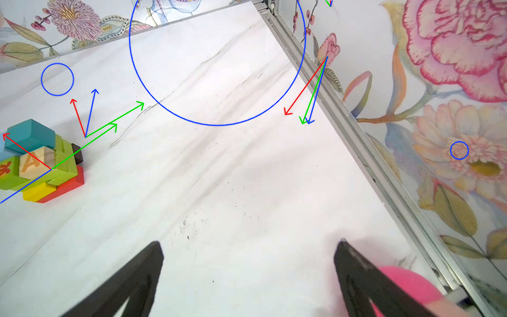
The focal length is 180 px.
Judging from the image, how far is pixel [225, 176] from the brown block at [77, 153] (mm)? About 243 mm
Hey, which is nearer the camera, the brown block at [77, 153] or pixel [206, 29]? The brown block at [77, 153]
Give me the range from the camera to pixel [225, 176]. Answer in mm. About 269 mm
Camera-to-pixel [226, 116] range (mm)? About 312 mm
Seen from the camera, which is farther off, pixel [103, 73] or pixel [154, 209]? Pixel [103, 73]
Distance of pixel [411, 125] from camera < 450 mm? Yes
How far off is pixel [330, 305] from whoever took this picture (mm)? About 202 mm
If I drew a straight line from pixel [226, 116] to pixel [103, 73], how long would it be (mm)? About 283 mm
